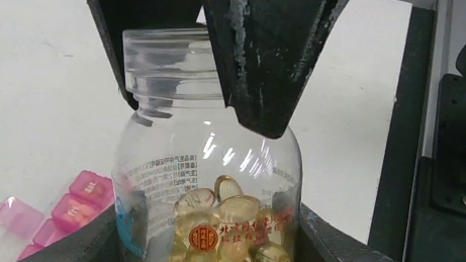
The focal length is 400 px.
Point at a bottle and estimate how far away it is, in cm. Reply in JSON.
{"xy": [206, 189], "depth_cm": 9.0}
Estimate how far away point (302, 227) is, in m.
0.109
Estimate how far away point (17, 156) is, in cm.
42.8
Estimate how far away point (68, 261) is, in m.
0.084
